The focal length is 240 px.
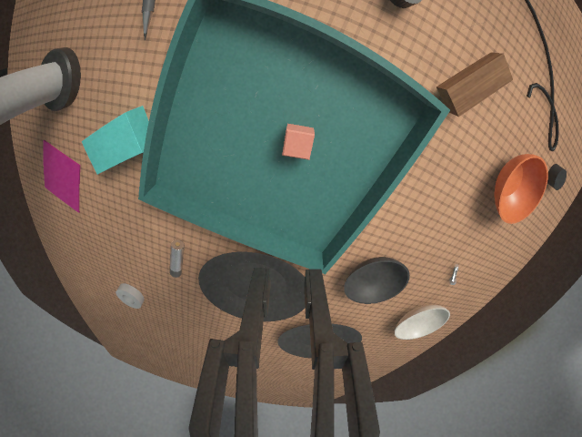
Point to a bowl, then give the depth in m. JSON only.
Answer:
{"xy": [376, 280], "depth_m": 0.365}

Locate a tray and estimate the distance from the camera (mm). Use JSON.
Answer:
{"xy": [246, 115], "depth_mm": 228}

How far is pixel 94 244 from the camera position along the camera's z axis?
361 mm

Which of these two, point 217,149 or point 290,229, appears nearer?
point 217,149

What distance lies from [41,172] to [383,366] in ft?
3.27

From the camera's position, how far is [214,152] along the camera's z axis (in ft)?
0.83

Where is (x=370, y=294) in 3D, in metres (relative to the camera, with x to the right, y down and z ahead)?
(0.130, 0.124, 0.366)

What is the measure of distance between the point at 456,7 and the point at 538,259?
2.44 m

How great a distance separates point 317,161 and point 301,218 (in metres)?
0.08

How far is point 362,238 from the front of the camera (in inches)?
12.60

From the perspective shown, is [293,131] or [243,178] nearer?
[293,131]

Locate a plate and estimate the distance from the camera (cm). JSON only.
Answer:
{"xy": [235, 279], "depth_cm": 37.6}

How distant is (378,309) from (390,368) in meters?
0.41

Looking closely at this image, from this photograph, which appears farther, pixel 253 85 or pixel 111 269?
pixel 111 269

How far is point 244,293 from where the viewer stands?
397mm

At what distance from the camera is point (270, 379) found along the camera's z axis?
70.5 centimetres

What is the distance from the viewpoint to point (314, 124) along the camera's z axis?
0.23 meters

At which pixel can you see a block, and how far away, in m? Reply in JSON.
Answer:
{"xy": [298, 141], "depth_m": 0.217}

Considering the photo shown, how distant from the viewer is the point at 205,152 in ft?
0.83

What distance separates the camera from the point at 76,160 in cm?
25.9

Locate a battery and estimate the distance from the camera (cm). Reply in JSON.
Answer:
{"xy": [176, 258], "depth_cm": 33.1}

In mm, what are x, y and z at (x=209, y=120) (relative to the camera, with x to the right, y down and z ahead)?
(-86, -104, 232)
